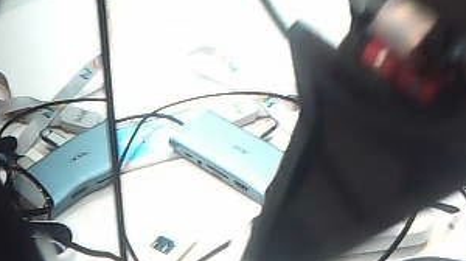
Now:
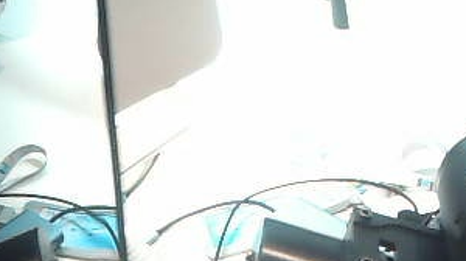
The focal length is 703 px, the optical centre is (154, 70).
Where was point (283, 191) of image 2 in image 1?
[193, 104]
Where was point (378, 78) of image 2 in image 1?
out of view
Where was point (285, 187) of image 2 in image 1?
[195, 100]
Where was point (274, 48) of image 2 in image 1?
out of view
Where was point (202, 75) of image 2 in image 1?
out of view
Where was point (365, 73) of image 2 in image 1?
out of view
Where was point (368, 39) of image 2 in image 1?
out of view
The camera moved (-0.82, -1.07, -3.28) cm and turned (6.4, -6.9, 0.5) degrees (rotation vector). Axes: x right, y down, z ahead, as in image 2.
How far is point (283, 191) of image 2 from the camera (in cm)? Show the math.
Same point in image 1: (193, 104)
Lens distortion: small
With the camera's turn undone = (193, 104) rotated by (-6.4, 6.9, -0.5) degrees = (281, 184)
Shift in y = 184 − 191 = -7 px, too small to triangulate
Estimated depth ≈ 71.6 cm
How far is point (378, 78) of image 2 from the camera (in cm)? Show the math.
Same point in image 1: out of view, so can't triangulate
Estimated depth ≈ 90.0 cm
